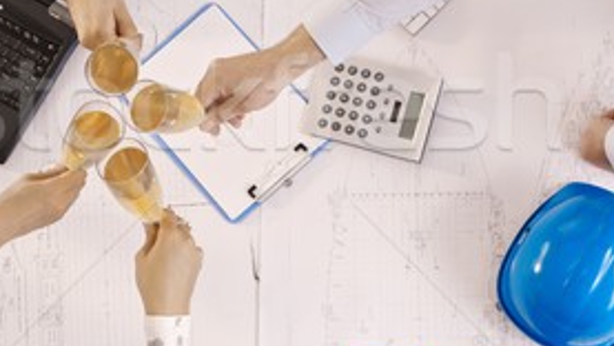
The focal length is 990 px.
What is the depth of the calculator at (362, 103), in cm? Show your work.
Edges: (308, 89), (434, 119)
Real size ≈ 16.6 cm
Size in the image = √((434 - 308)² + (119 - 89)²) = 130 px
Distance from the camera = focal length × real size / size in the image = 990 × 16.6 / 130 = 126.4 cm
